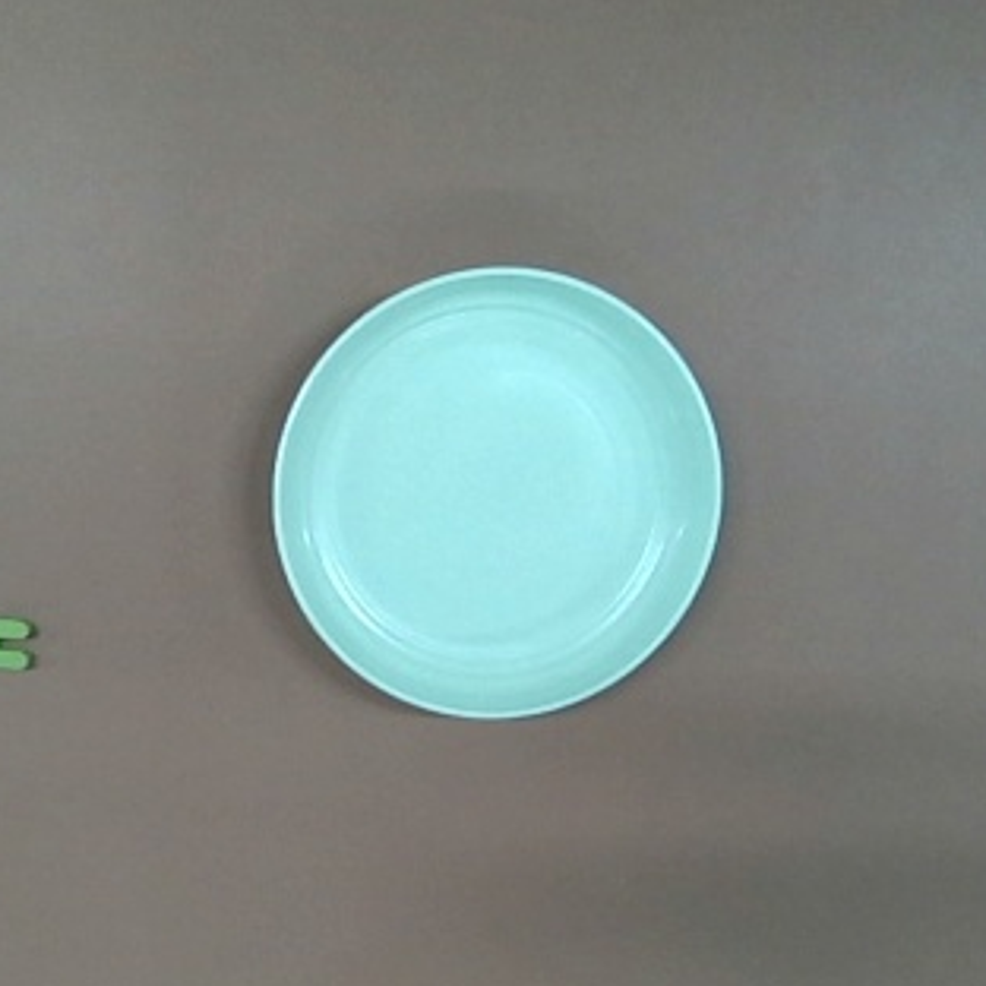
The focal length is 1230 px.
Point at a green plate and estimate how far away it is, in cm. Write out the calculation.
Location: (500, 497)
Endpoints: (497, 267), (497, 718)
Apparent size = 718 - 267 = 451 px
True size ≈ 19.9 cm
Distance from the camera = focal length × true size / apparent size = 1230 × 19.9 / 451 = 54.3 cm
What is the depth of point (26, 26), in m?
0.524
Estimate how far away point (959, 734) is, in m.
0.583
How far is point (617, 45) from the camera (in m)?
0.526
